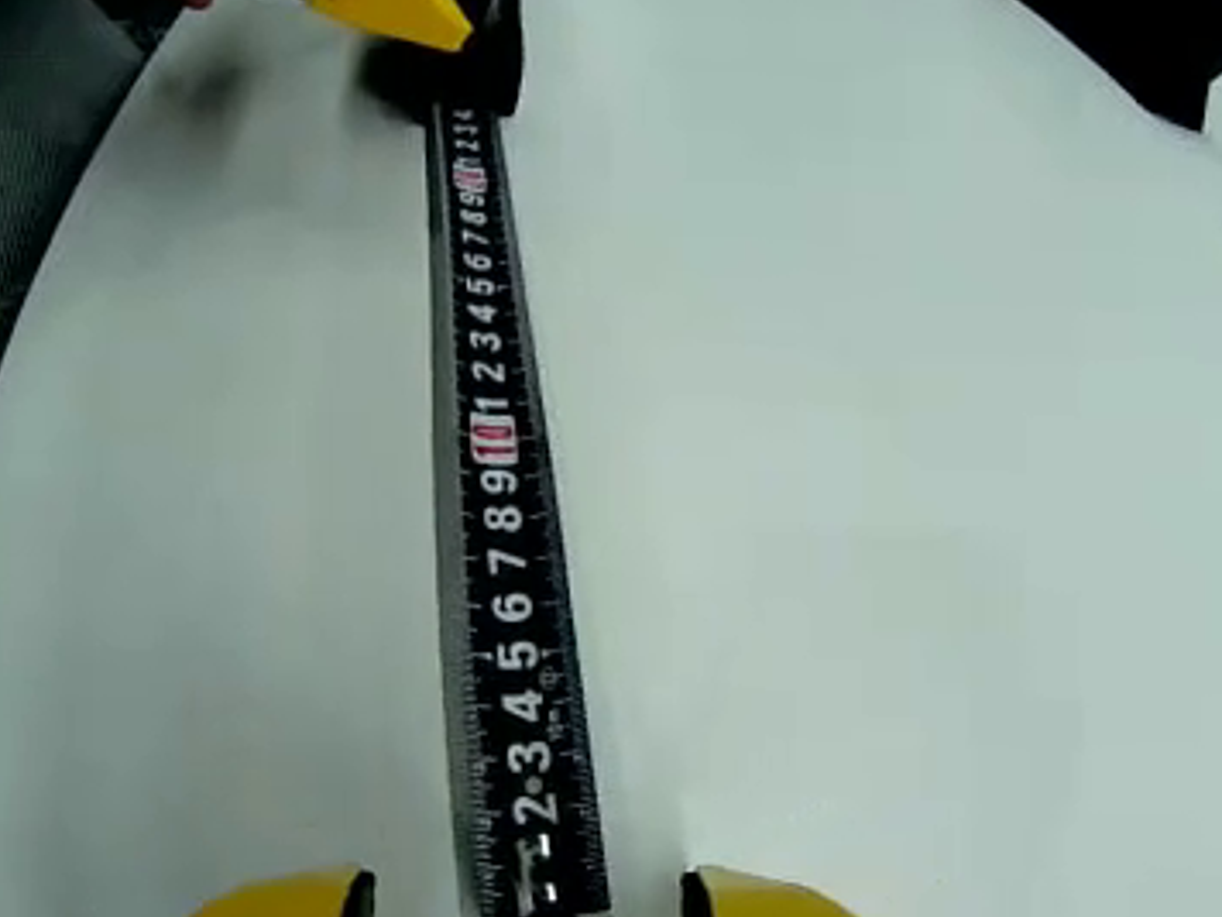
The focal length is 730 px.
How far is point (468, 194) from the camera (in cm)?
19.7
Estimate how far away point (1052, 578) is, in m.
0.152
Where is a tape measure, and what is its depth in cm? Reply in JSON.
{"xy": [520, 740], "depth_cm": 13.4}
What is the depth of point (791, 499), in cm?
16.4
